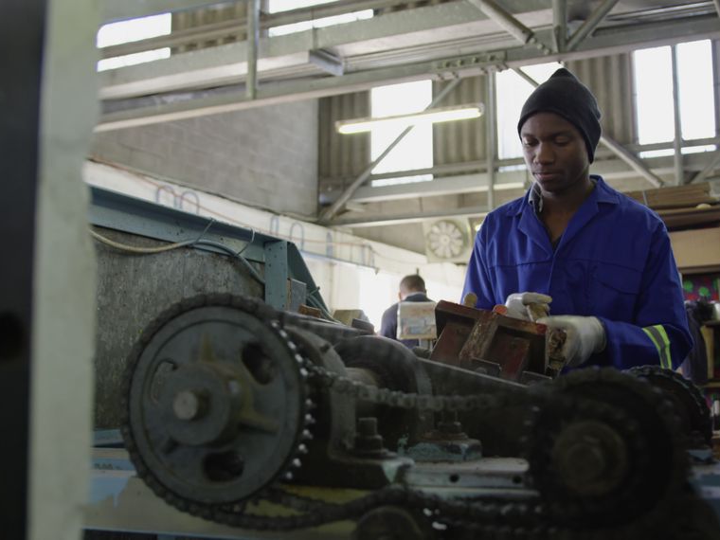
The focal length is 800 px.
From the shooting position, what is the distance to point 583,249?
2924 mm

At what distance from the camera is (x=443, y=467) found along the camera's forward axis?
1609 mm

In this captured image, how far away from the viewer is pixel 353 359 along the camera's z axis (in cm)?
198

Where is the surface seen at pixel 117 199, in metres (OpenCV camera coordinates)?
(-0.92, -0.27, 3.10)

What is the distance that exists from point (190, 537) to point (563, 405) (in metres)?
0.81

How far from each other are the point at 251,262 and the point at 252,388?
2.36 m

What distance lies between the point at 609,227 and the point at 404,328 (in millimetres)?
1666

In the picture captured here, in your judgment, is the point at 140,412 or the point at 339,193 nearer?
the point at 140,412

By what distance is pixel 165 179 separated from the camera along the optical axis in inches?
429

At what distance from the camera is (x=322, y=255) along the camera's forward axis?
1374 centimetres

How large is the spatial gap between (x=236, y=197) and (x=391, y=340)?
1060cm

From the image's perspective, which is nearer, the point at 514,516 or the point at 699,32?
the point at 514,516

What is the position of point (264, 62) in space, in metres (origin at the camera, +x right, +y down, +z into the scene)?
(-1.08, -2.37, 9.17)

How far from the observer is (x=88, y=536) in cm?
216

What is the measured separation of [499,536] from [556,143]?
6.23 ft

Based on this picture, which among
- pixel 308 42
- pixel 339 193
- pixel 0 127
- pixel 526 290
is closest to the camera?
pixel 0 127

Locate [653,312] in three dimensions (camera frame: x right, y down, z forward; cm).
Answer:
(106, 15, 283)

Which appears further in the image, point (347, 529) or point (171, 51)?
point (171, 51)

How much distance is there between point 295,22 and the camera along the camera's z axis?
889cm

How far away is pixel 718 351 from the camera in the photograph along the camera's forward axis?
24.8 feet

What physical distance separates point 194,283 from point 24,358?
8.66ft

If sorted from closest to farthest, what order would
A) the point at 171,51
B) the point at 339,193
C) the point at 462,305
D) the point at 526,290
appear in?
the point at 462,305 < the point at 526,290 < the point at 171,51 < the point at 339,193

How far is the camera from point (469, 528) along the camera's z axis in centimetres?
135
